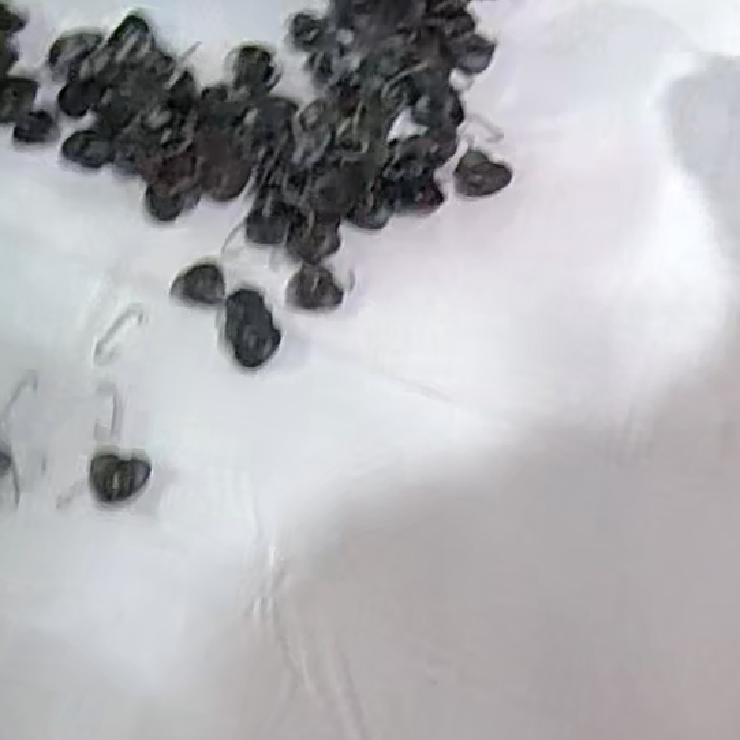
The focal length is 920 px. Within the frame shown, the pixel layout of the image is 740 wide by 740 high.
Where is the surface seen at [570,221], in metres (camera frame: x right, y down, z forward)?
(0.134, -0.100, 0.625)

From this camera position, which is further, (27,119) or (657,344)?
(27,119)

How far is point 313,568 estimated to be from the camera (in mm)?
534

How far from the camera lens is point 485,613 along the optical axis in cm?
52.7

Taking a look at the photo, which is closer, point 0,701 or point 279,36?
point 0,701

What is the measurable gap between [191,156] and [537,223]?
0.24m

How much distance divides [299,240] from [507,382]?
6.56 inches

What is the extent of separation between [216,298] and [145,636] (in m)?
0.22

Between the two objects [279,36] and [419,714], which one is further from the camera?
[279,36]

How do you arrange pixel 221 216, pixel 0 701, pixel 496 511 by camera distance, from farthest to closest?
pixel 221 216
pixel 496 511
pixel 0 701

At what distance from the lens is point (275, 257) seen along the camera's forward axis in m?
0.61

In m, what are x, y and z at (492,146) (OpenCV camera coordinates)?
(0.085, -0.156, 0.648)

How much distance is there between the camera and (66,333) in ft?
1.97

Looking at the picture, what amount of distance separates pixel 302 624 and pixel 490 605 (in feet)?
0.36

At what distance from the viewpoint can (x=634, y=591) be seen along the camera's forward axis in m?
0.53

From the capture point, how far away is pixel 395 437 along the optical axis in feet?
1.86

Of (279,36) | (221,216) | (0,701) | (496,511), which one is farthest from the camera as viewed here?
(279,36)

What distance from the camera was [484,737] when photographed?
1.625ft

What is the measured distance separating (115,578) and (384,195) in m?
0.30

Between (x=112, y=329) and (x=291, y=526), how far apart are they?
7.10 inches

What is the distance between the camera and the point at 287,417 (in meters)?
0.57

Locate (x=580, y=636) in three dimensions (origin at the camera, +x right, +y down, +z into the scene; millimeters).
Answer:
(119, 151, 521)

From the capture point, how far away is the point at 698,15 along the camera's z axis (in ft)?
2.26
